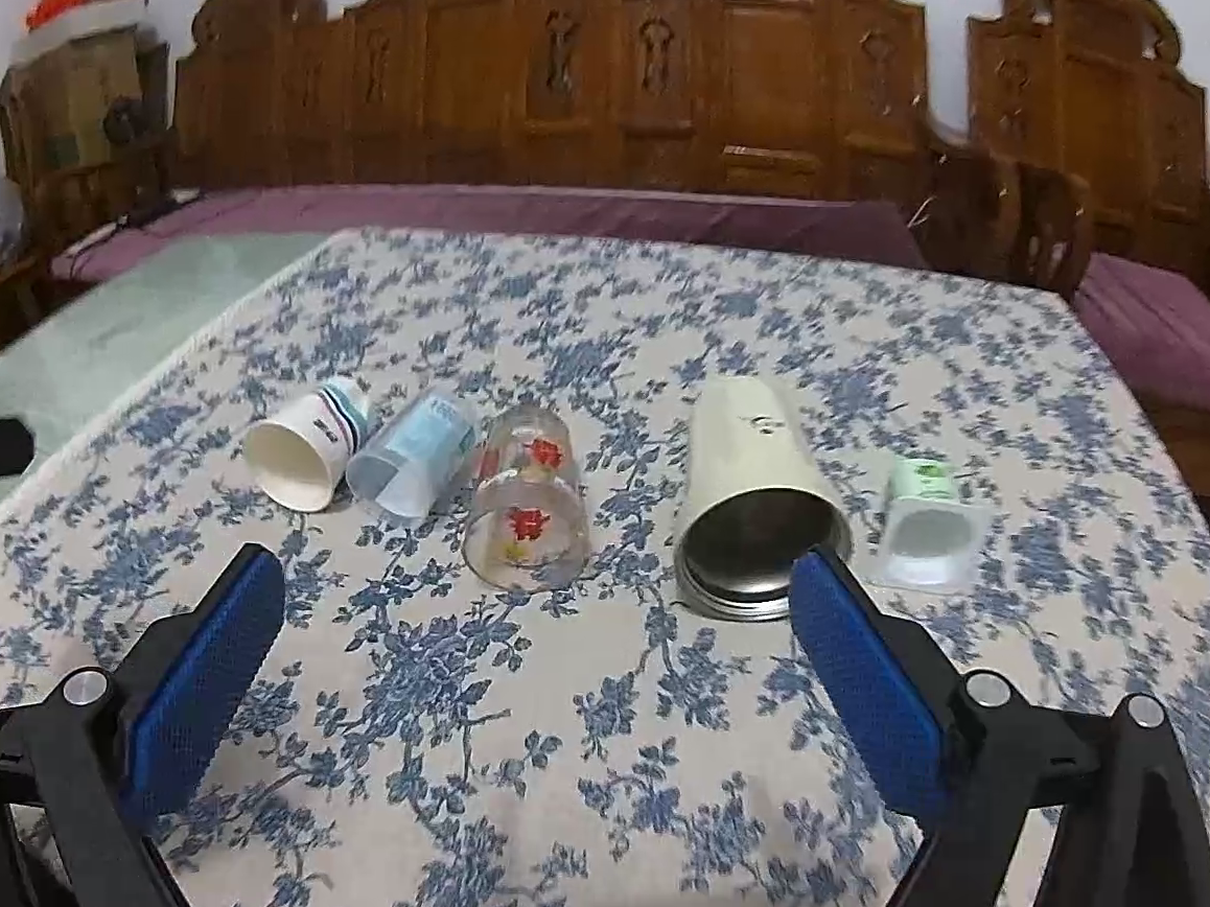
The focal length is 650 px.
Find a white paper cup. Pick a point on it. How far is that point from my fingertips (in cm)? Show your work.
Where the fingertips would meet: pixel (541, 553), depth ≈ 12.9 cm
White paper cup: pixel (299, 452), depth ≈ 39.5 cm
Forward = object depth - fingertip depth = 39.5 - 12.9 = 26.6 cm
Right of the fingertips ≈ -15.4 cm
Down from the fingertips ≈ 1.3 cm
Distance = √(forward² + right² + down²) = √(26.6² + (-15.4)² + 1.3²) = 30.8 cm
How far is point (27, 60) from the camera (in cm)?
140.0
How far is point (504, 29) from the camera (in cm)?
135.3
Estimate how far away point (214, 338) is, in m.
0.644
